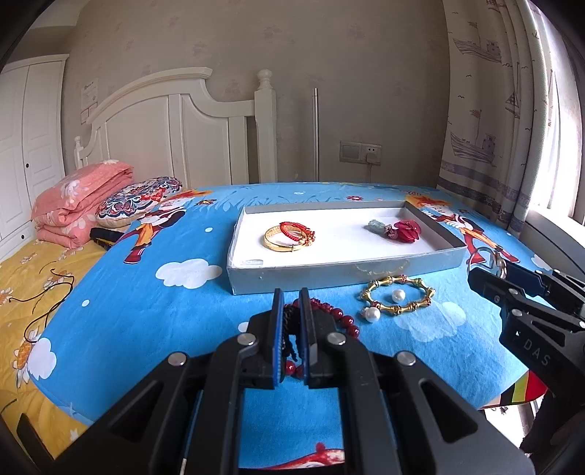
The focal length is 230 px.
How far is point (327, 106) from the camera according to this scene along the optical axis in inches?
31.55

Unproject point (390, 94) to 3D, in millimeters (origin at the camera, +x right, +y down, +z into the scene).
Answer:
(410, -605, 725)

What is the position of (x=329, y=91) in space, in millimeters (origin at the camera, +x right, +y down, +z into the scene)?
(155, -611, 768)

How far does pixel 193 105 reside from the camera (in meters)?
0.821

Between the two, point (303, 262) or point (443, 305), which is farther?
point (303, 262)

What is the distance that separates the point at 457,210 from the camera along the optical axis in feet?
1.482

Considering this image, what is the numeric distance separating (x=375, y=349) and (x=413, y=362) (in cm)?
11.8

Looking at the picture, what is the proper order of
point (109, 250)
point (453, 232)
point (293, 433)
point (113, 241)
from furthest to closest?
point (113, 241) → point (453, 232) → point (109, 250) → point (293, 433)

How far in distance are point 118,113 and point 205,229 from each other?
4.032 ft

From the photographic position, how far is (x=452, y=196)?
1.935 ft

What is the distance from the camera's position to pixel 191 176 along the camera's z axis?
98.1cm

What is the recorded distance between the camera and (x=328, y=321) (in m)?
0.087

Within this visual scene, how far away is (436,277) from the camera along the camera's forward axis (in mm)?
234

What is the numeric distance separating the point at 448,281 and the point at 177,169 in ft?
3.740

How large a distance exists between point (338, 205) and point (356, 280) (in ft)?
0.577

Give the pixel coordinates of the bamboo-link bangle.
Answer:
(397, 300)

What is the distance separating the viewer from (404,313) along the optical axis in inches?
7.51
